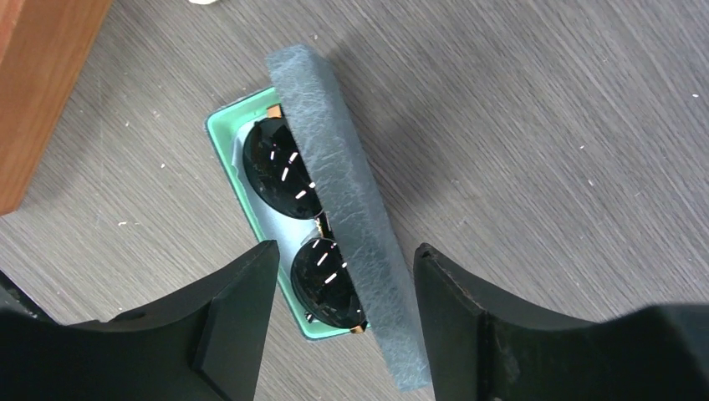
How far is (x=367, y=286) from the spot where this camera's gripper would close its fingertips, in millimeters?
19

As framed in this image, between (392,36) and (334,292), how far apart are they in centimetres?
15.1

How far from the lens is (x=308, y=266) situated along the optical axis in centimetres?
22.0

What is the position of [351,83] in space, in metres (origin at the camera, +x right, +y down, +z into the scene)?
(0.001, -0.071, 0.211)

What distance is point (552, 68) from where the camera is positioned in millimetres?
194

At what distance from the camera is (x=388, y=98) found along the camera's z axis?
21.0 cm

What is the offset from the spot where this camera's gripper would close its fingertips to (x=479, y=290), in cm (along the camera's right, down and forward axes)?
(3.6, 0.4, -5.8)

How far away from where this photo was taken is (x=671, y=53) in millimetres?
184

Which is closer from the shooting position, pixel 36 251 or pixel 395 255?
pixel 395 255

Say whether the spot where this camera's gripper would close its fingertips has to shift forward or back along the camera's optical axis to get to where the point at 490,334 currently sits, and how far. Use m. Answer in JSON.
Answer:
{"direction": "back", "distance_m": 0.082}

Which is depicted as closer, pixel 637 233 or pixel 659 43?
pixel 659 43

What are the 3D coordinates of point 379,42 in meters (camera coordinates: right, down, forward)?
(0.016, -0.092, 0.202)

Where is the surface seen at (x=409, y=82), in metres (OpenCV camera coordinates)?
(0.034, -0.070, 0.206)

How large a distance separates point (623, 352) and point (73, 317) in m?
0.363

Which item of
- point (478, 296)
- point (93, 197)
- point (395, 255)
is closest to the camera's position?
point (478, 296)

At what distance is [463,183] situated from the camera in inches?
8.56

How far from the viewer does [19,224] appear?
271 millimetres

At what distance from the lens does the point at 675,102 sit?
0.623ft

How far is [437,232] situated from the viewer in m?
0.228

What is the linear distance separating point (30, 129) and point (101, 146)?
3.9 cm

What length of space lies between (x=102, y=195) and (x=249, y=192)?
11.6cm

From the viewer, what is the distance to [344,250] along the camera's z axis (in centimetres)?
14.7

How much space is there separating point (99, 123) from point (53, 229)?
0.096m

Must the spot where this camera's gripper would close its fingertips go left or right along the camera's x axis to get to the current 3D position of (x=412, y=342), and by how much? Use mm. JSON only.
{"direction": "right", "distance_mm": 30}

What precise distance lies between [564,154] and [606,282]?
87mm

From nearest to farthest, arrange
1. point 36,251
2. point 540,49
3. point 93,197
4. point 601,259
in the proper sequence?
point 540,49, point 601,259, point 93,197, point 36,251

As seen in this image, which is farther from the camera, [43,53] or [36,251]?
[36,251]
